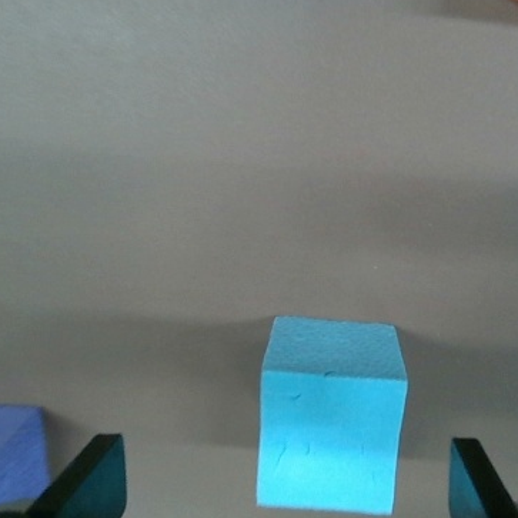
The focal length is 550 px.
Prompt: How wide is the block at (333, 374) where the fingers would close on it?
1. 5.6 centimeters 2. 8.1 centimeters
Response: 1

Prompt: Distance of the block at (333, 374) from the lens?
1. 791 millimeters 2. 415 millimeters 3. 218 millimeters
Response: 3

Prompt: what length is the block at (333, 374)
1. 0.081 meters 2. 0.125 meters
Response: 1

